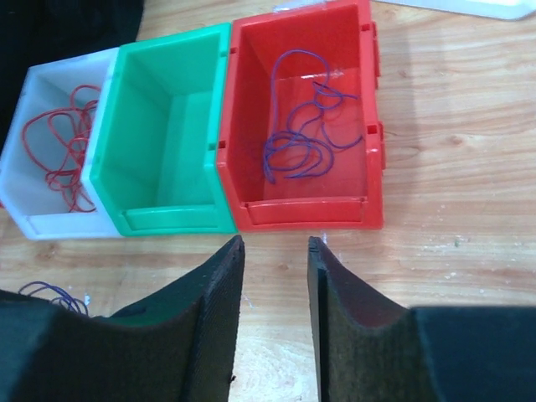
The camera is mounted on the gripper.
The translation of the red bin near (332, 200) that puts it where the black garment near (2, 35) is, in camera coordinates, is 348 mm to the left, 181 mm up and 117 mm forward.
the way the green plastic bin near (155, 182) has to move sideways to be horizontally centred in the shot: right.
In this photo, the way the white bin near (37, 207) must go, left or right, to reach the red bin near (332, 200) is right.
